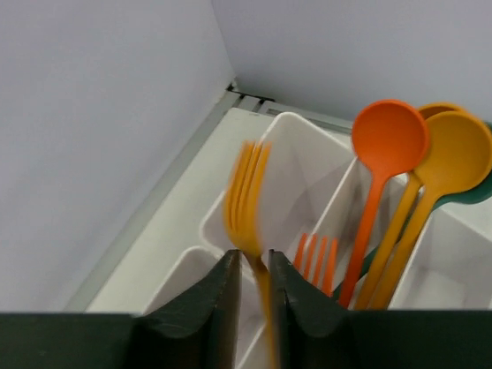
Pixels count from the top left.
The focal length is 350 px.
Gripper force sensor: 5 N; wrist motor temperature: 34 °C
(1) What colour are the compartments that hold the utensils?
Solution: White.
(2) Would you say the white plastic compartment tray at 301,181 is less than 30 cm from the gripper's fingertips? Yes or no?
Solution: Yes
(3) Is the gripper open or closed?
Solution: Closed around the fork's handle.
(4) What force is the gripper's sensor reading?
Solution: 5 N.
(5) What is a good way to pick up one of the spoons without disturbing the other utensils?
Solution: Grip its handle and lift gently.
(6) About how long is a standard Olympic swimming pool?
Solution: A standard Olympic swimming pool is 50 metres long.
